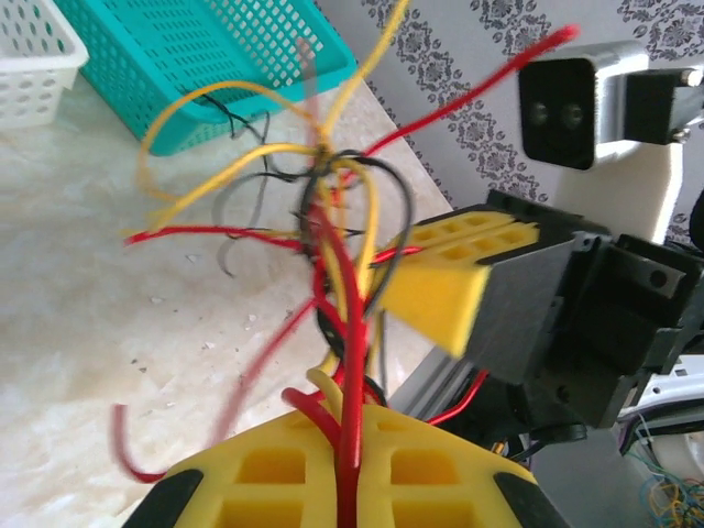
please estimate depth for the spot at (37, 464)
0.252 metres
Need depth of the spot at (436, 348) from the camera.
0.520 metres
Tell me whether the spot at (85, 279) is closer to the camera than the spot at (63, 461).
no
Depth to the spot at (594, 466), please.
0.615 metres
Which one is more distant from the lens: the spot at (151, 449) or the spot at (670, 482)?
the spot at (670, 482)
